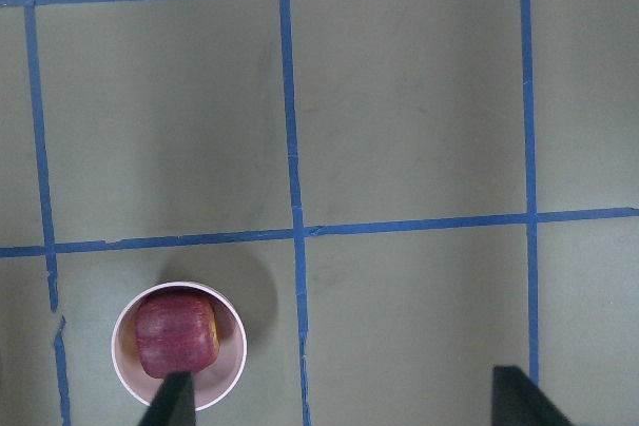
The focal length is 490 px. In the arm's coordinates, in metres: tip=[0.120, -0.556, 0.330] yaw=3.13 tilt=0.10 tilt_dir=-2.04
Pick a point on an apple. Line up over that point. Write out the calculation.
Apple: pixel (176, 329)
Spot straight below the gripper: (304, 258)
Error right in the picture ≈ -0.119 m
Error up in the picture ≈ -0.056 m
Picture right, in the arm's axes = (cos(yaw), sin(yaw)) = (cos(3.13), sin(3.13)) = (-1.000, 0.012)
Picture up, in the arm's axes = (-sin(yaw), cos(yaw)) = (-0.012, -1.000)
Move = error right × picture right + error up × picture up = -0.119 × (-1.000, 0.012) + (-0.056) × (-0.012, -1.000) = (0.120, 0.055) m
Target = tip + move = (0.120, -0.556) + (0.120, 0.055) = (0.240, -0.501) m
Distance to move = √(0.120² + 0.055²) = 0.132 m
Lined up before the move (within 0.02 m)? 0.132 ≥ 0.02, so no
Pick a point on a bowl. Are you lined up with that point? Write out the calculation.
Bowl: pixel (213, 382)
Spot straight below the gripper: (304, 258)
Error right in the picture ≈ -0.091 m
Error up in the picture ≈ -0.114 m
Picture right, in the arm's axes = (cos(yaw), sin(yaw)) = (cos(3.13), sin(3.13)) = (-1.000, 0.012)
Picture up, in the arm's axes = (-sin(yaw), cos(yaw)) = (-0.012, -1.000)
Move = error right × picture right + error up × picture up = -0.091 × (-1.000, 0.012) + (-0.114) × (-0.012, -1.000) = (0.092, 0.113) m
Target = tip + move = (0.120, -0.556) + (0.092, 0.113) = (0.212, -0.443) m
Distance to move = √(0.092² + 0.113²) = 0.146 m
Lined up (within 0.02 m)? 0.146 ≥ 0.02, so no
